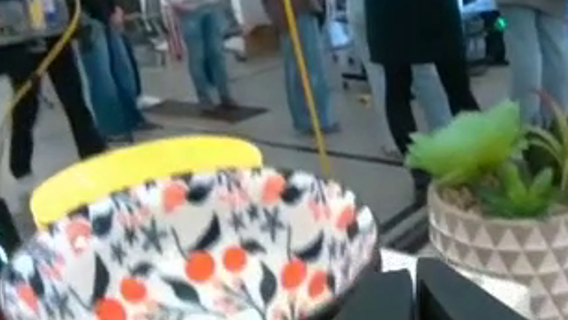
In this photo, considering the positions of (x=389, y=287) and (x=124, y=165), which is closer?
(x=389, y=287)

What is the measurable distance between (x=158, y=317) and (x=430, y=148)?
10.52 inches

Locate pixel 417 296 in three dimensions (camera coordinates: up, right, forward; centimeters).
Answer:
(-2.2, 2.2, 9.4)

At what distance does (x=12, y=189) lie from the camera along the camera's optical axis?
341.4cm

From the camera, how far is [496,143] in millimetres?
404

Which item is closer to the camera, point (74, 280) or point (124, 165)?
point (74, 280)

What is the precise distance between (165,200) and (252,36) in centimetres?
494.6

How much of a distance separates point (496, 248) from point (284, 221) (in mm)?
203

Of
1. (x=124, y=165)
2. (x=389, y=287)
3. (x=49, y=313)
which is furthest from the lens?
(x=124, y=165)

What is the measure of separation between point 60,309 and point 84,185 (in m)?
0.143

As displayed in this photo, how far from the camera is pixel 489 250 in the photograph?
15.00 inches

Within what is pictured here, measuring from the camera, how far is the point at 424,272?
9.7 centimetres

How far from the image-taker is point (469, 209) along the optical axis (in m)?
0.399

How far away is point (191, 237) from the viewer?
23.6 cm

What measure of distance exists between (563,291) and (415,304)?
0.346 metres

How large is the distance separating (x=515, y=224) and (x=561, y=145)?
0.231ft

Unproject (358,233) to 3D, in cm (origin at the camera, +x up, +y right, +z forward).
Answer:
(-2.5, 2.5, 19.9)

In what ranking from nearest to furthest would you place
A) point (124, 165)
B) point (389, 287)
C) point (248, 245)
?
1. point (389, 287)
2. point (248, 245)
3. point (124, 165)

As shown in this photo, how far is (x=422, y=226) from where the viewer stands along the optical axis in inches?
24.46

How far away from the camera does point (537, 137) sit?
1.312 ft

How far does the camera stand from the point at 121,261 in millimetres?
220

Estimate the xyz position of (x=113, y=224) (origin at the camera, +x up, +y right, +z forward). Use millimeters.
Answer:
(-24, -62, 228)

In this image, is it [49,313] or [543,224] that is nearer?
[49,313]
